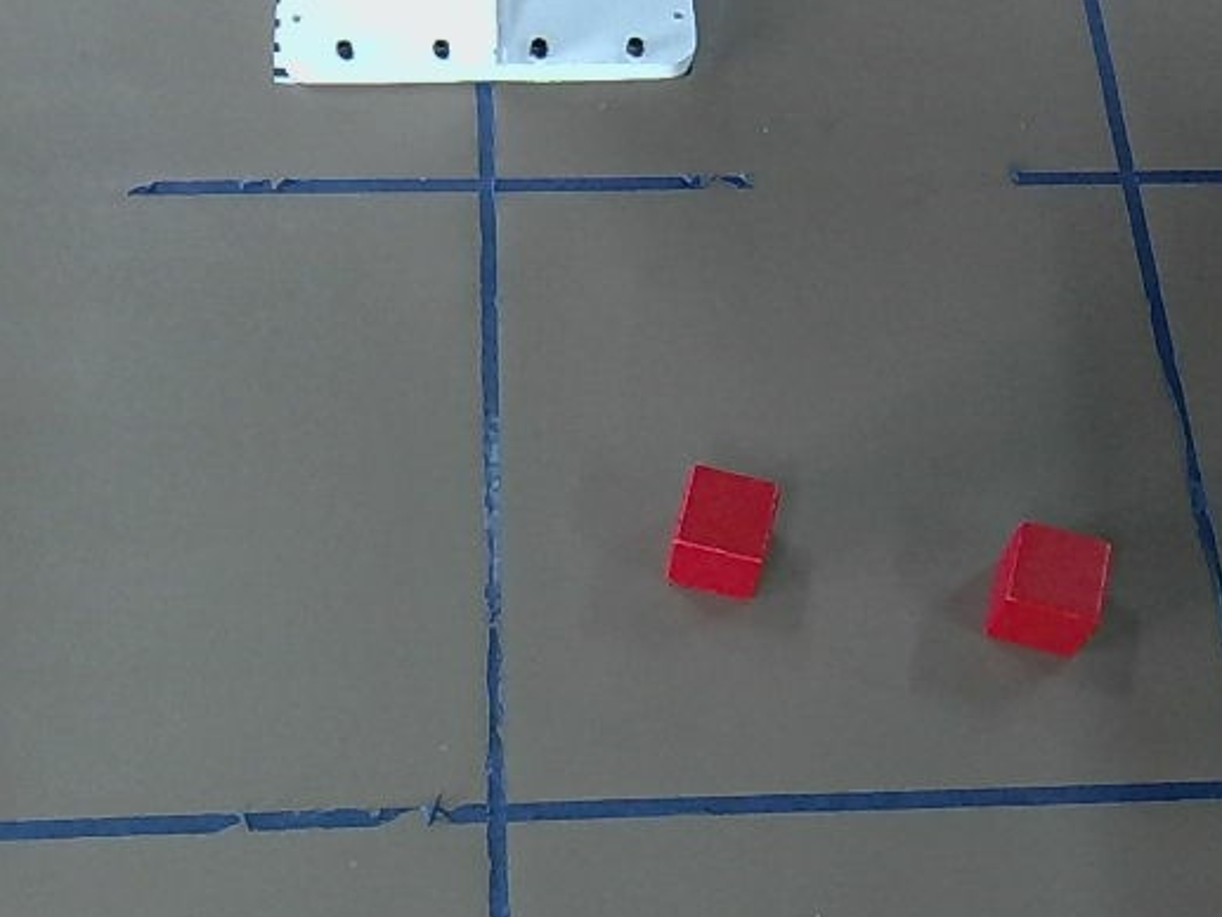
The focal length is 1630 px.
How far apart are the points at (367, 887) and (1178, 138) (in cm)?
68.4
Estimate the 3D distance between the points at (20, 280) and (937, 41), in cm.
59.6
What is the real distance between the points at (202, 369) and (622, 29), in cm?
34.5
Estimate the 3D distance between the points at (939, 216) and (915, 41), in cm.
14.1
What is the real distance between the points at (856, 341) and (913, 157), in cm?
14.3
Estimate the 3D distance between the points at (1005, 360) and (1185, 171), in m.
0.190
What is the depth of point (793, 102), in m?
1.029
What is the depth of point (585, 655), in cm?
87.5
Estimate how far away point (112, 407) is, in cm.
92.2
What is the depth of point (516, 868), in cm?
82.2
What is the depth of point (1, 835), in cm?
81.5
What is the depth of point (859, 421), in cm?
93.8
